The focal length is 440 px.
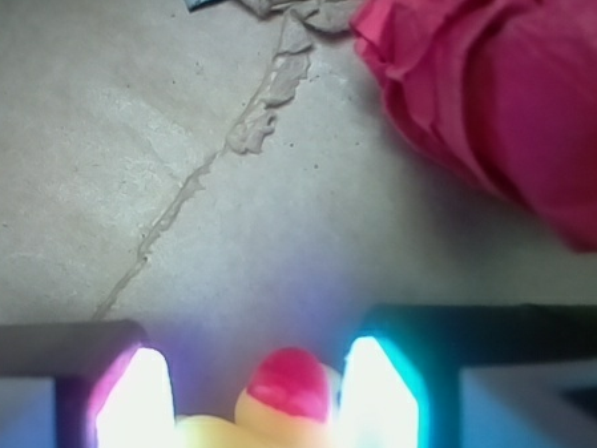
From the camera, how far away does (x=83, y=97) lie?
74 millimetres

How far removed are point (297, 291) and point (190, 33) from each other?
50 millimetres

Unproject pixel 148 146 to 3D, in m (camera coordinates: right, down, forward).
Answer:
(-0.026, -0.014, 0.075)

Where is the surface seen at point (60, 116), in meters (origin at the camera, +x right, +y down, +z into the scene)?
(-0.043, -0.019, 0.074)

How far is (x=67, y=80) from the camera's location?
2.92 inches

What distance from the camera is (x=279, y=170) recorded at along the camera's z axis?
3.02 inches

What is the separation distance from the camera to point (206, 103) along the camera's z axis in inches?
3.00

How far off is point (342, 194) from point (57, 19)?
63 mm

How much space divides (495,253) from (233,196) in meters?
0.046

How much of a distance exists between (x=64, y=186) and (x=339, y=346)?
55mm

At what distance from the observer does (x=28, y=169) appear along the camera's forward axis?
0.238ft

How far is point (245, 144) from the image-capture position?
76mm

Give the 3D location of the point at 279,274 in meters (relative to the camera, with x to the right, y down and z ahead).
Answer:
(-0.003, 0.009, 0.076)

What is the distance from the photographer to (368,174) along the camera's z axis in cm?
7.8

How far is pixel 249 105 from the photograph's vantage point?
7.7 centimetres

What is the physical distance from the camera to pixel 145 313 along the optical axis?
0.073m
